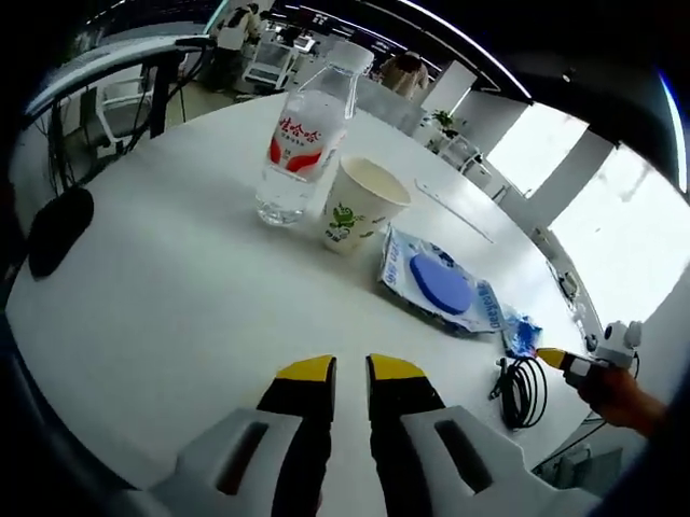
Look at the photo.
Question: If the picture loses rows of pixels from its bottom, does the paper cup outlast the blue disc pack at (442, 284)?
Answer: Yes

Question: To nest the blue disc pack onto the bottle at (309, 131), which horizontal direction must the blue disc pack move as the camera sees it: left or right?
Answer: Left

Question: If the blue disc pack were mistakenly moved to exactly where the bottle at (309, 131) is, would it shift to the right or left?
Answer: Left

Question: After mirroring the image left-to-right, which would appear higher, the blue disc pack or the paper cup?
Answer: The paper cup

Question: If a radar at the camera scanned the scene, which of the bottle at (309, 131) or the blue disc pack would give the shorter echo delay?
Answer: The bottle

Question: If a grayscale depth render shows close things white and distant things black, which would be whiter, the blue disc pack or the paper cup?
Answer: The paper cup

